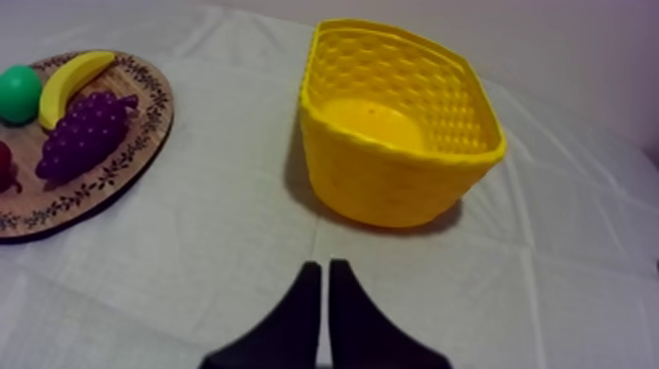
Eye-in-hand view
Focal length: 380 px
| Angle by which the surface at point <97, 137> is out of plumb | 29° |
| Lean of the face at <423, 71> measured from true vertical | 8° |
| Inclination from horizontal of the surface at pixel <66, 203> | 4° |
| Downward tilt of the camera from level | 46° |
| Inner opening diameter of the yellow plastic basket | 8.5 inches |
